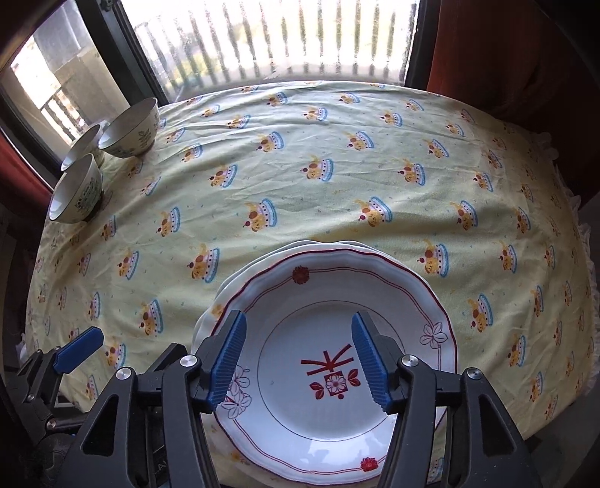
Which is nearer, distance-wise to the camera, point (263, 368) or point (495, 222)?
point (263, 368)

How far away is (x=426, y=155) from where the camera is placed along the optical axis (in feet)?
0.83

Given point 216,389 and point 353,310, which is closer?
point 216,389

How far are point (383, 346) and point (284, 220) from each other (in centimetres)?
17.2

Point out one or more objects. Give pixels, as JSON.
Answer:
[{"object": "bowls", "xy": [75, 192]}, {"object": "barred window", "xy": [300, 41]}]

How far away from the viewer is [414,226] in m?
0.21

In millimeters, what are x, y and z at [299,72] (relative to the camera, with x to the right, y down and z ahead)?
(4, -480, 460)

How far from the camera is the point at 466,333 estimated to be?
0.17 metres

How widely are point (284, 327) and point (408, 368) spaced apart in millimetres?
111

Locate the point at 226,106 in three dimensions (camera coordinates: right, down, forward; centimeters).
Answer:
(-12.4, -26.0, 32.3)

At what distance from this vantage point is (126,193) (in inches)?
10.85

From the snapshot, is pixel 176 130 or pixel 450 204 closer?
pixel 450 204

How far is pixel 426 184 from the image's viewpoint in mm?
237

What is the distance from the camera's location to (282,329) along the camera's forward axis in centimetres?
16.7

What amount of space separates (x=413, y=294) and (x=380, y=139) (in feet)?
0.73

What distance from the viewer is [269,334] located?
0.540 feet

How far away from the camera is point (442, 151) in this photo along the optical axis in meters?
0.26

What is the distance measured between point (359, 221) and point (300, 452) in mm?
209
